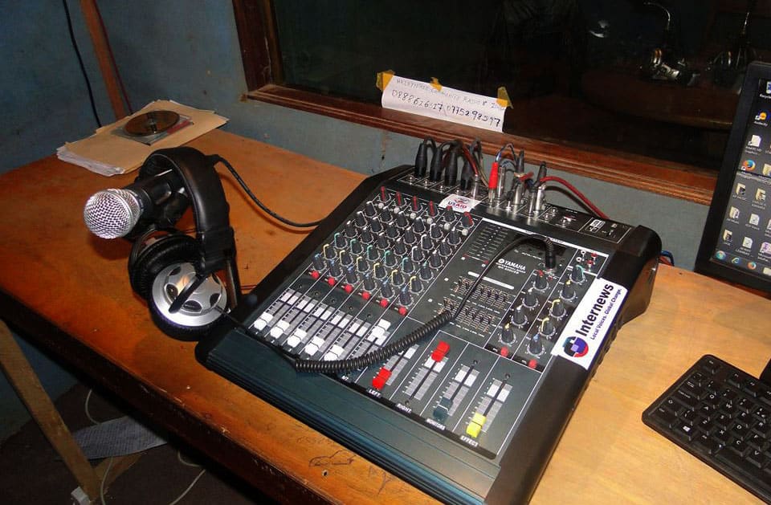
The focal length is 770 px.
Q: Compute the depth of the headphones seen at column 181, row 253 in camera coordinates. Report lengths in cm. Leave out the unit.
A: 76.5
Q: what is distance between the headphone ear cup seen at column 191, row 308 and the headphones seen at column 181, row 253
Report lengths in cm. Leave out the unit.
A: 6.4
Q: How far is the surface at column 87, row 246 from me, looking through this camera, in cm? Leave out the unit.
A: 99.7
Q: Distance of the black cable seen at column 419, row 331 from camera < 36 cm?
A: No
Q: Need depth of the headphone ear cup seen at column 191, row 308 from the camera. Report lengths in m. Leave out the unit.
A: 0.793
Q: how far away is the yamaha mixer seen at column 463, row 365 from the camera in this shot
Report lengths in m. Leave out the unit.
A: 0.705
